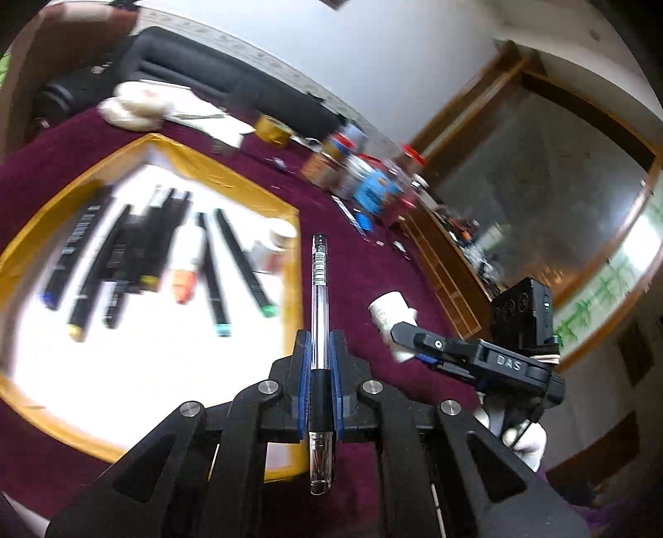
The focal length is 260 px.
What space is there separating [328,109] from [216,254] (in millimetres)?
1682

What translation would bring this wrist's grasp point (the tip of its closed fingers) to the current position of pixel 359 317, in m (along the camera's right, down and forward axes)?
(0.057, 0.028, 0.219)

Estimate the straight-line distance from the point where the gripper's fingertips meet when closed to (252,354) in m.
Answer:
0.10

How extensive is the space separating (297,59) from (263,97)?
0.42m

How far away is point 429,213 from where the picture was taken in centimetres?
135.1

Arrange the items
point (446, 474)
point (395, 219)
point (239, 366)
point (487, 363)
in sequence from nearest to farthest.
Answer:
1. point (446, 474)
2. point (487, 363)
3. point (239, 366)
4. point (395, 219)

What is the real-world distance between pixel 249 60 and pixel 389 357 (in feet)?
5.86

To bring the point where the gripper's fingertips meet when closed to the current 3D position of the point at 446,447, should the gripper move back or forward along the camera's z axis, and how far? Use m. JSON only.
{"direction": "back", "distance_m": 0.078}

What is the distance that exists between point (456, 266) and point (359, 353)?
1038 millimetres

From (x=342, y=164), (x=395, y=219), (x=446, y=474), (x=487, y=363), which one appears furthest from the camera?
(x=395, y=219)

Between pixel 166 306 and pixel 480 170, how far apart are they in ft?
5.88

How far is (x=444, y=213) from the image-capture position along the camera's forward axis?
1.45 metres

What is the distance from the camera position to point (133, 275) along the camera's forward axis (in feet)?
0.51

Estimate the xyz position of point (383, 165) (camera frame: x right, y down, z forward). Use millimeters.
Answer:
(166, -275, 604)

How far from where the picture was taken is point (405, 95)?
1.51m

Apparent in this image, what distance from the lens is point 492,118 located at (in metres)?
1.22

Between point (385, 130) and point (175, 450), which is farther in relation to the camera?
point (385, 130)

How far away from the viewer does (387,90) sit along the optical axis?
1.48 meters

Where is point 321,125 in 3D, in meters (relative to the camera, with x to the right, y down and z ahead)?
(0.016, -0.953, 1.471)

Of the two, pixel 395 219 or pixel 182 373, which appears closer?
pixel 182 373

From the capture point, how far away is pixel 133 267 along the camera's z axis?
0.16 meters

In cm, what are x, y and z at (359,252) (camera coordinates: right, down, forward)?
(7.9, -3.9, 49.7)

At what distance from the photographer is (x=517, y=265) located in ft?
3.39

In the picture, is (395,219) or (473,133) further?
(473,133)

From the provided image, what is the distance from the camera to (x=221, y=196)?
0.998 feet

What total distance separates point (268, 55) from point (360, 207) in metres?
1.40

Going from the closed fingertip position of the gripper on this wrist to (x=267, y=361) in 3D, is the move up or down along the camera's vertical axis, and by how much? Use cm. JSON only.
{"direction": "down", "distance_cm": 4.1}
